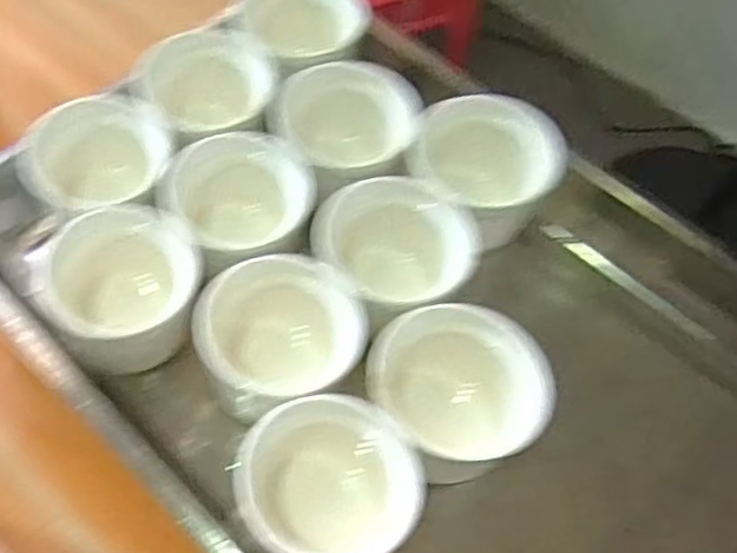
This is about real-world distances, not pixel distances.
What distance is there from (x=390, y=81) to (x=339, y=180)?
0.080 metres

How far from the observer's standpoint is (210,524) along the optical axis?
40.6 cm

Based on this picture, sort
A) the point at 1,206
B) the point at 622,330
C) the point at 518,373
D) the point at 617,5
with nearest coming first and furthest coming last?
the point at 518,373 < the point at 1,206 < the point at 622,330 < the point at 617,5

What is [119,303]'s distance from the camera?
49.7 cm

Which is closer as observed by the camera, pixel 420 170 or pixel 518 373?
pixel 518 373

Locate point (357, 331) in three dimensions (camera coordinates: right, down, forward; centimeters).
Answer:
(-0.8, 3.4, 46.2)

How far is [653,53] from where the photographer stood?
5.998ft

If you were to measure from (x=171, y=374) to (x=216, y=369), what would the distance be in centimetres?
6.9

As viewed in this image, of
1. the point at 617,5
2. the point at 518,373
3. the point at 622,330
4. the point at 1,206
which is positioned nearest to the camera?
the point at 518,373

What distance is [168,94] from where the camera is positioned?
584mm

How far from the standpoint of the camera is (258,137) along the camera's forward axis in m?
0.528

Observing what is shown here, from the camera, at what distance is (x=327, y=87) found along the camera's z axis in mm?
567

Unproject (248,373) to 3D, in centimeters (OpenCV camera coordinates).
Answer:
(-8.3, 6.7, 50.2)

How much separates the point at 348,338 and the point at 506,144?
0.653 feet

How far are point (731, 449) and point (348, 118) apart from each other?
34.1 cm

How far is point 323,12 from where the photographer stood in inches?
23.88

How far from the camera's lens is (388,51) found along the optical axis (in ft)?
1.997

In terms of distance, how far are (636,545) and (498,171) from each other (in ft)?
0.875

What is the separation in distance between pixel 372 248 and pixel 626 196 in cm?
18.0

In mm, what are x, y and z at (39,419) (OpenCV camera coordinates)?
(-246, 107, 516)

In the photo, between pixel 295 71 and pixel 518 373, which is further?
pixel 295 71

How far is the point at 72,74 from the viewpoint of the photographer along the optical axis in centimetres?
73.7
